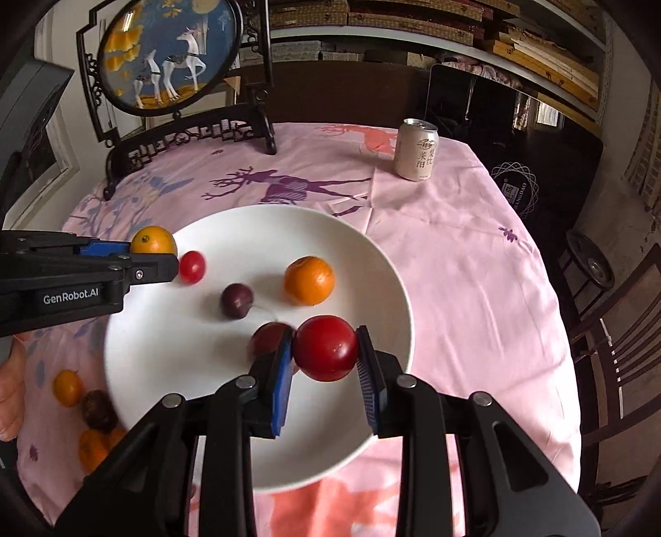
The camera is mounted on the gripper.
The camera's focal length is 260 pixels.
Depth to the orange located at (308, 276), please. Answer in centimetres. approximately 18.7 cm
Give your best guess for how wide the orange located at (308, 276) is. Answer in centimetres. approximately 3.8 cm
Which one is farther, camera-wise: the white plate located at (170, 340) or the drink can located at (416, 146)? the drink can
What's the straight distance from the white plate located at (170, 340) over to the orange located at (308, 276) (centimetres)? approximately 13.3 cm
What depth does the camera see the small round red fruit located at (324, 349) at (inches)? approximately 3.9 in
